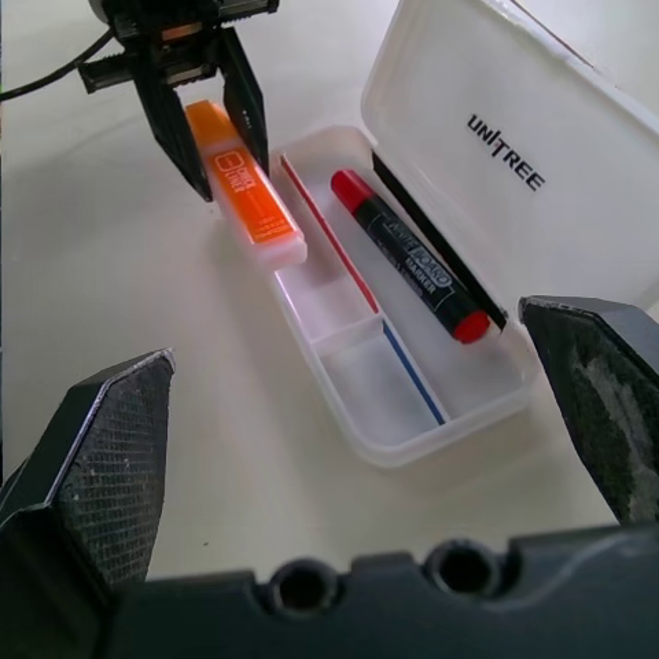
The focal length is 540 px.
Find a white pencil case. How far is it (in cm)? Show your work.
Location: (584, 177)
Edge pixels: (326, 397), (598, 75)
Apparent span = √((598 − 326)² + (397 − 75)²) = 422 px
True span ≈ 16.4 cm
Distance from the camera = focal length × true span / apparent span = 540 × 16.4 / 422 = 21.0 cm
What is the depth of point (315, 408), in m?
0.244
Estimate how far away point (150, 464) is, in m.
0.087
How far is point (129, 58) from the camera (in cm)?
24.6
